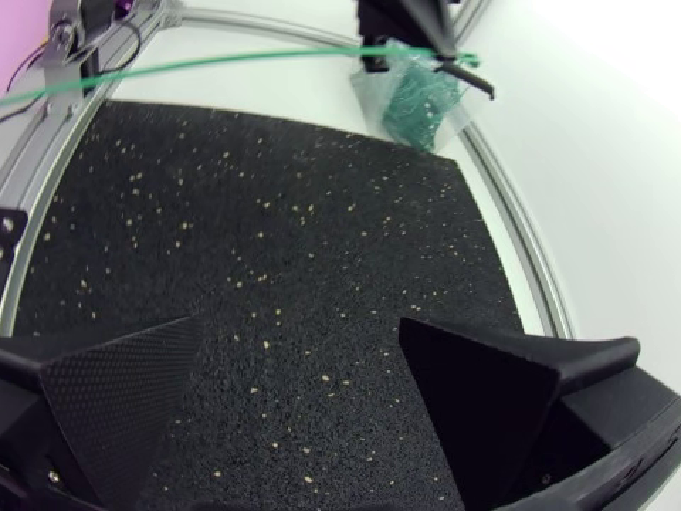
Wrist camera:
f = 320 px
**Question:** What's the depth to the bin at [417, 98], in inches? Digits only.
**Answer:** 17.0

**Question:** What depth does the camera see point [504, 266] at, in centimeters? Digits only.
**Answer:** 47.1

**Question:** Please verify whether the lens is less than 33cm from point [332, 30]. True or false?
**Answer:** false

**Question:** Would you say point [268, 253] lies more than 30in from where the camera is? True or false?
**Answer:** false

